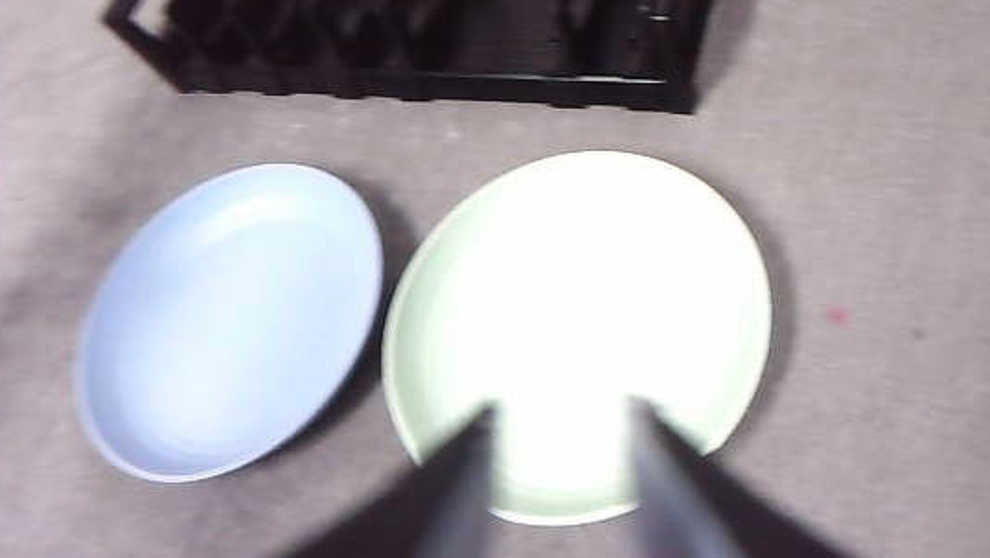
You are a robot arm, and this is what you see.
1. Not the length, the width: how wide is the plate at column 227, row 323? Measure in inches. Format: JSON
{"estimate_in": 7.8}
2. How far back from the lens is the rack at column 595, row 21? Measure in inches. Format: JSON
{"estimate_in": 20.5}
